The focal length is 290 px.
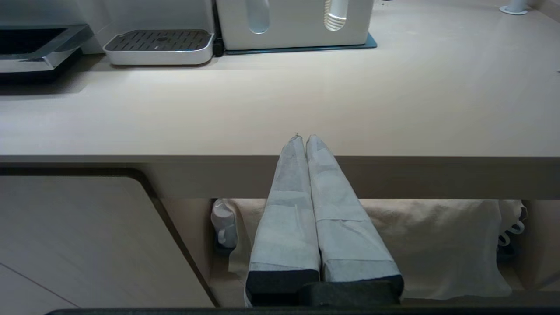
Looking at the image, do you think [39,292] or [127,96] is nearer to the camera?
[127,96]

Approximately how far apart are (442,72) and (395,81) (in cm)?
9.4

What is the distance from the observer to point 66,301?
0.778m

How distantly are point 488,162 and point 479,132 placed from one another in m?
0.047

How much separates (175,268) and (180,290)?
139 millimetres

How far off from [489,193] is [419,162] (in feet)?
0.455

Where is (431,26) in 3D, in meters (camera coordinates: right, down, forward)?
(0.330, -0.293, 0.624)

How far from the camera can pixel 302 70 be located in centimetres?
49.5

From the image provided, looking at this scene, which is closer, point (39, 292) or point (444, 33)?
point (444, 33)

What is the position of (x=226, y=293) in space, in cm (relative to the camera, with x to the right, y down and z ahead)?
(-14.6, 35.8, 76.0)

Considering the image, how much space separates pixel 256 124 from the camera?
395 millimetres

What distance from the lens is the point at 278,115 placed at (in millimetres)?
407

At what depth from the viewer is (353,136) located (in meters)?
0.373

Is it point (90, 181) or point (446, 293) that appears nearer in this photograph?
point (90, 181)

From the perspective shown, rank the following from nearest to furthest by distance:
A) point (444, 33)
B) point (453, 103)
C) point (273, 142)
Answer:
point (273, 142)
point (453, 103)
point (444, 33)

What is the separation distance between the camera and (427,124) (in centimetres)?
39.0

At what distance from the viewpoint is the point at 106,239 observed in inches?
19.95

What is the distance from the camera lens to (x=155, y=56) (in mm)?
498

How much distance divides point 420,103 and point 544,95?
0.640ft

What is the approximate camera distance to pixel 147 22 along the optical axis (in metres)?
0.546

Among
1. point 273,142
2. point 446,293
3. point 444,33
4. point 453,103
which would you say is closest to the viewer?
point 273,142

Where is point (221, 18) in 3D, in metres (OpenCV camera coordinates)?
(-0.106, -0.250, 0.501)

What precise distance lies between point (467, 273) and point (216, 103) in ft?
2.341
